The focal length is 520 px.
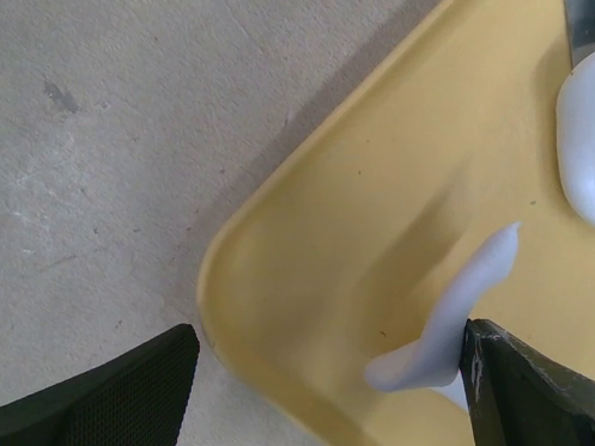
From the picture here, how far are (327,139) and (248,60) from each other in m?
0.03

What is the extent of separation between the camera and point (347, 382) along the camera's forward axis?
0.566 feet

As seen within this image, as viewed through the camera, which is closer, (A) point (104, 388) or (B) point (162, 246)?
(A) point (104, 388)

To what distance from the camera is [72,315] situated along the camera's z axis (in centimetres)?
16.9

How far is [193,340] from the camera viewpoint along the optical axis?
147mm

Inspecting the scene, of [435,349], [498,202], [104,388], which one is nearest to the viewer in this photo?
[104,388]

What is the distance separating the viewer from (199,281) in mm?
164

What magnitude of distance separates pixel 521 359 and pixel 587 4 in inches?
4.25

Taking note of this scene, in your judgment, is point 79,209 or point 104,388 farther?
point 79,209

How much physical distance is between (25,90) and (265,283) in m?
0.09

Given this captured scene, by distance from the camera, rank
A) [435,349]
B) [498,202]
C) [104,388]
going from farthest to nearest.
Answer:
[498,202], [435,349], [104,388]

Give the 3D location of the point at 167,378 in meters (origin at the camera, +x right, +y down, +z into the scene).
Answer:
(-0.031, 0.038, 0.128)

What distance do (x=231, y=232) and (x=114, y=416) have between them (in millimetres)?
71

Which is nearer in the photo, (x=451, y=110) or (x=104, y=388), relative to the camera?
(x=104, y=388)

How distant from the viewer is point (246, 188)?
16.0 centimetres

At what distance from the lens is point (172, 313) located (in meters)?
0.17

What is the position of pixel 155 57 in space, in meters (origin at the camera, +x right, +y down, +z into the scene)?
(-0.039, -0.046, 0.152)

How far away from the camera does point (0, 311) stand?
169mm

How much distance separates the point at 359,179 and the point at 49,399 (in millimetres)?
100

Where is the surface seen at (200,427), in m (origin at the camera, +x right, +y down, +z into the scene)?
(-0.033, 0.070, 0.178)

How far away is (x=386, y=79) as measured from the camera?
15.1 cm

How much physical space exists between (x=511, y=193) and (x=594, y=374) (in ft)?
0.25

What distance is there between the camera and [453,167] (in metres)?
0.16
